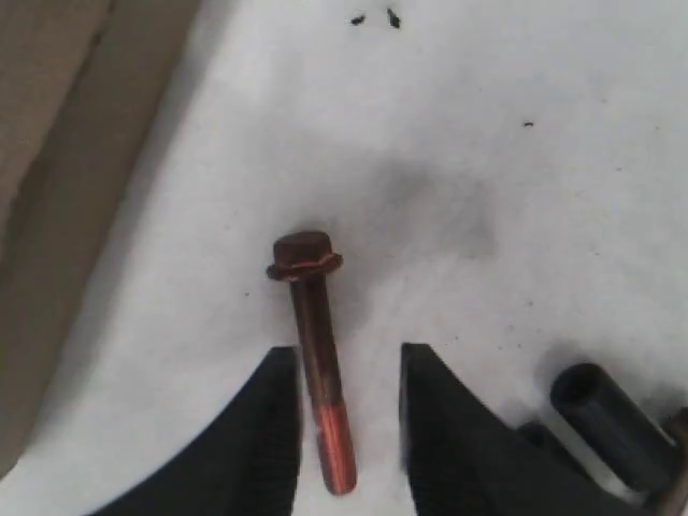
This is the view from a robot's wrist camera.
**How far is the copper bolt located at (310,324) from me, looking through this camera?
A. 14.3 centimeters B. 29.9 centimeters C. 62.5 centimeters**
A. 14.3 centimeters

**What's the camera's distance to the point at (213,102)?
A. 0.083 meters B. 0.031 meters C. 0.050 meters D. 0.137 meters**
D. 0.137 meters

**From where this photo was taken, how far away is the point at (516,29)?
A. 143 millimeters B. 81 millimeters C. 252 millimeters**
A. 143 millimeters

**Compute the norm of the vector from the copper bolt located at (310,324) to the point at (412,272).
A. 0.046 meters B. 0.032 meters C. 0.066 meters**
B. 0.032 meters

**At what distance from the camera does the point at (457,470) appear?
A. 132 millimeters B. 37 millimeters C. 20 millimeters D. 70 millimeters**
D. 70 millimeters

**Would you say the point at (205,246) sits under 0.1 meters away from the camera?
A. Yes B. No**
B. No

